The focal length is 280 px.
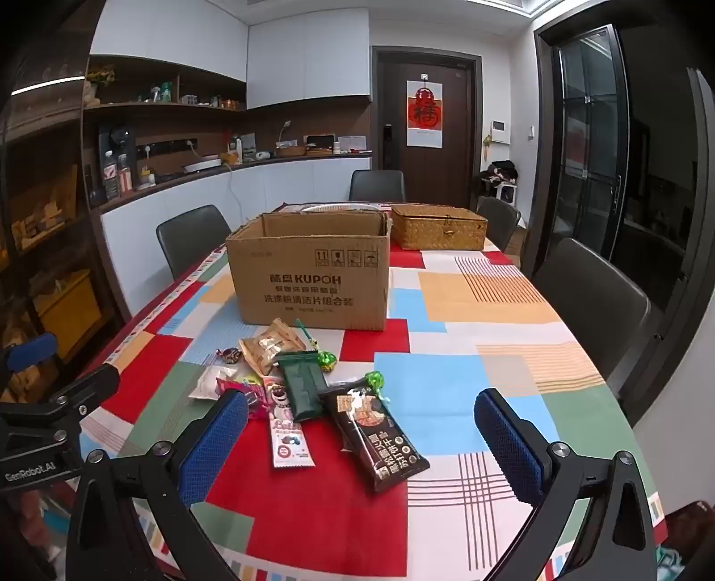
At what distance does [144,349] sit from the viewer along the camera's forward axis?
36.7 cm

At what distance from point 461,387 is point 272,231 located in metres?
0.418

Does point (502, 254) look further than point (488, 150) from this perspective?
No

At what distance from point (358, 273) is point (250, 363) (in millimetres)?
186

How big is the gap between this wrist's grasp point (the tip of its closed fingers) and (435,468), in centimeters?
17.2

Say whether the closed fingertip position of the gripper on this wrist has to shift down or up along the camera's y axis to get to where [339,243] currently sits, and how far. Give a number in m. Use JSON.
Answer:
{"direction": "up", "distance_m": 0.118}

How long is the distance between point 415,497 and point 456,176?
2711 millimetres

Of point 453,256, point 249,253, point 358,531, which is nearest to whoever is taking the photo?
point 358,531

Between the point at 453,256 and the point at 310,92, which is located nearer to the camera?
the point at 453,256

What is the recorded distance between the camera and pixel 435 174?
7.702ft

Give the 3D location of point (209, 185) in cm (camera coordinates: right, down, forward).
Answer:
(-90.4, -72.5, 134.0)

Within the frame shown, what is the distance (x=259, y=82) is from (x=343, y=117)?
810mm

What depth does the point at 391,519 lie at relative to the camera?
186 mm

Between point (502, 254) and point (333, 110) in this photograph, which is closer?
point (502, 254)

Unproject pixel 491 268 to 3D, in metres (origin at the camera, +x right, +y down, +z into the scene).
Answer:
(0.322, -0.098, 0.624)

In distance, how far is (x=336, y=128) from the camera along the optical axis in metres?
2.016

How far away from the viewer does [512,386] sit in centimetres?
31.2

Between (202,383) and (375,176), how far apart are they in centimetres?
184.5

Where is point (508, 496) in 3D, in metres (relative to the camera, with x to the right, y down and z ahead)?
(0.141, 0.181, 0.191)

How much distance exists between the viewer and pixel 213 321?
0.443 m

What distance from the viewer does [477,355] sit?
1.206 feet

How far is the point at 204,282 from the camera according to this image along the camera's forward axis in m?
0.576

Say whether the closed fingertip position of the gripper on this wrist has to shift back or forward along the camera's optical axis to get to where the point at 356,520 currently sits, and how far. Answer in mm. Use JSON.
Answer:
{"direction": "forward", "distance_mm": 57}

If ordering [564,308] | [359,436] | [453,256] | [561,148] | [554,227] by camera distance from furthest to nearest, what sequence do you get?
[554,227] > [561,148] > [453,256] > [564,308] > [359,436]

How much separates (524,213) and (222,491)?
2.365 metres

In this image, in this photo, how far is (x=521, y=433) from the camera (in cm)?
7.3

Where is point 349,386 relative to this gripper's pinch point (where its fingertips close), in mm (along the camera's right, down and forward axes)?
(-14, 48, 158)
